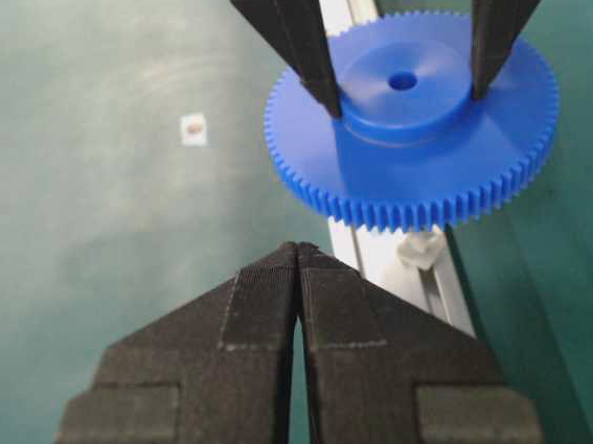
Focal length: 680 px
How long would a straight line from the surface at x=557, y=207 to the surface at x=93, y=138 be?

Approximately 309 millimeters

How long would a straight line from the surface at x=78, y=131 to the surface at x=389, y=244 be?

Approximately 249 millimeters

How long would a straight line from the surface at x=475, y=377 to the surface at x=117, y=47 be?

Approximately 506 millimeters

